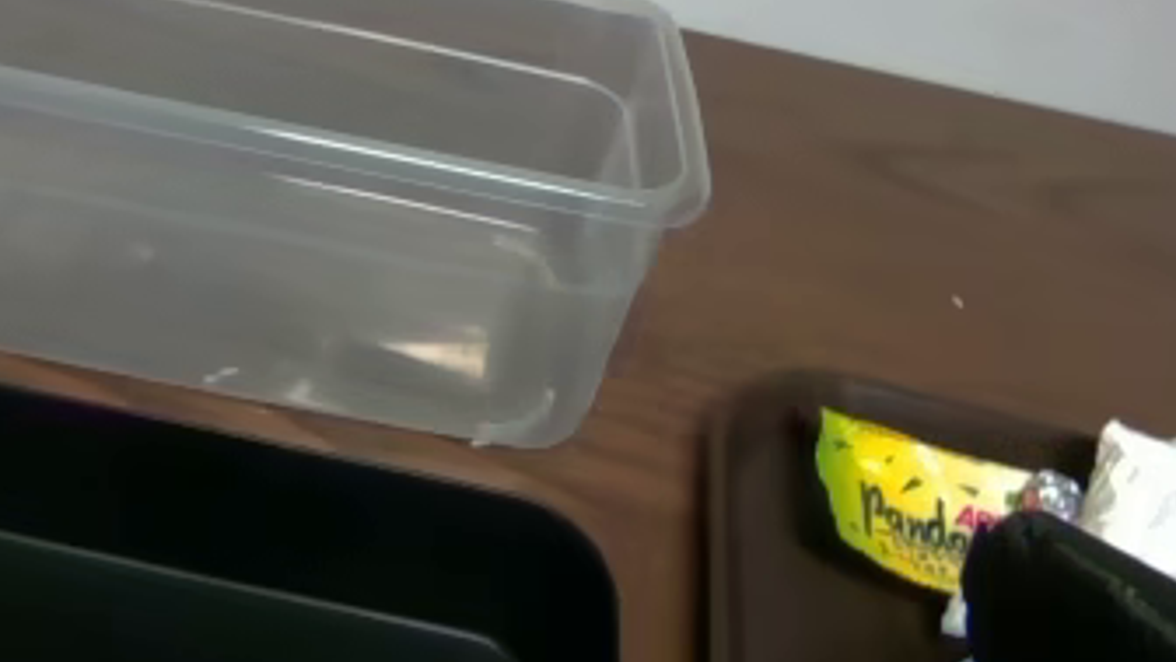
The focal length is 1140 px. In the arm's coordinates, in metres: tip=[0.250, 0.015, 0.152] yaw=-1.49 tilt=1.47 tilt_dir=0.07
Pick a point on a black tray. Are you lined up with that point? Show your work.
Black tray: at (236, 618)
Spot straight below the gripper: below the image
Error right in the image ≈ -0.019 m
Error up in the image ≈ 0.109 m
Image right, in the arm's axes = (cos(yaw), sin(yaw)) = (cos(-1.49), sin(-1.49)) = (0.081, -0.997)
Image up, in the arm's axes = (-sin(yaw), cos(yaw)) = (0.997, 0.081)
Move = error right × image right + error up × image up = -0.019 × (0.081, -0.997) + 0.109 × (0.997, 0.081) = (0.107, 0.028) m
Goal = tip + move = (0.250, 0.015) + (0.107, 0.028) = (0.357, 0.043) m
Length of the move = √(0.107² + 0.028²) = 0.111 m
Lined up (within 0.02 m)? 0.111 ≥ 0.02, so no
